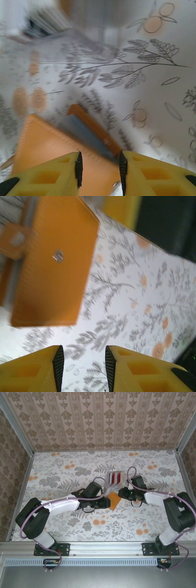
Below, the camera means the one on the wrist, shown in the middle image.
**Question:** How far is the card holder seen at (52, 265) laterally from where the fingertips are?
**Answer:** 2.2 cm left, more or less.

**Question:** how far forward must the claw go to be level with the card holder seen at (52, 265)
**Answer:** Approximately 3.7 cm.

